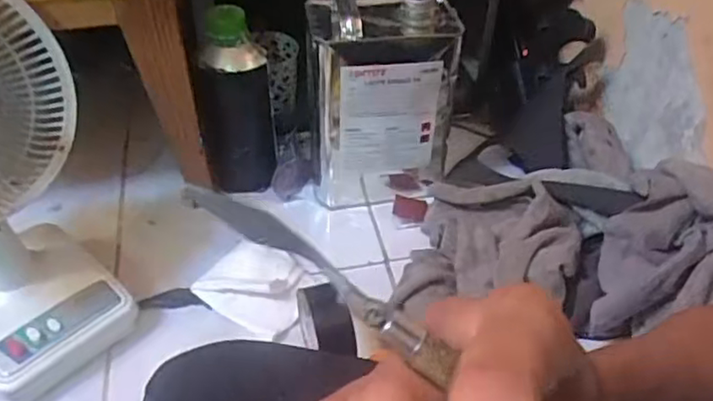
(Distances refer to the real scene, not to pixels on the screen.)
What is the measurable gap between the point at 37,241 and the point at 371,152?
1.218 ft

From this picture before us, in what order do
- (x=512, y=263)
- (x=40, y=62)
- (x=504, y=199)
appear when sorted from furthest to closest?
(x=504, y=199) > (x=512, y=263) > (x=40, y=62)

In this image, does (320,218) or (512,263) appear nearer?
(512,263)

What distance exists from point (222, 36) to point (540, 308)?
0.585m

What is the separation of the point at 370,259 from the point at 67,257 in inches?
12.86

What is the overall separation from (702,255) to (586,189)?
0.142 metres

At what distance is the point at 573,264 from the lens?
64.4 centimetres

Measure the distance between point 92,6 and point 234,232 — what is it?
0.286m

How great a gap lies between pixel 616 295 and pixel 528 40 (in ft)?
1.378

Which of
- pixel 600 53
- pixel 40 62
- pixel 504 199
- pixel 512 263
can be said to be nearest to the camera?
pixel 40 62

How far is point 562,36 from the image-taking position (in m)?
0.863

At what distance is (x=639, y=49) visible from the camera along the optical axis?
2.467 ft

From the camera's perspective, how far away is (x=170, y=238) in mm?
751

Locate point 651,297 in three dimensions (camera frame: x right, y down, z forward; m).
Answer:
(0.275, 0.090, 0.583)

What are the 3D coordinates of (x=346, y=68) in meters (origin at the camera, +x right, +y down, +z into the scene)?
(-0.010, -0.137, 0.662)

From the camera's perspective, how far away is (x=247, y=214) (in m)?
0.776

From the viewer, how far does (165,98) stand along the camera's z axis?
0.694 metres

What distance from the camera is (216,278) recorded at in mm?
679

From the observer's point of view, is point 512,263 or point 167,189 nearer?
point 512,263

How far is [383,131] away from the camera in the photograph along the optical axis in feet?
2.392

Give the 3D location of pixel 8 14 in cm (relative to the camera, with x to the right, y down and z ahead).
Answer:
(-30.5, -16.3, 57.2)

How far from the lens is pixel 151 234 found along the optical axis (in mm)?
755

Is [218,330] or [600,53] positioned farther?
[600,53]
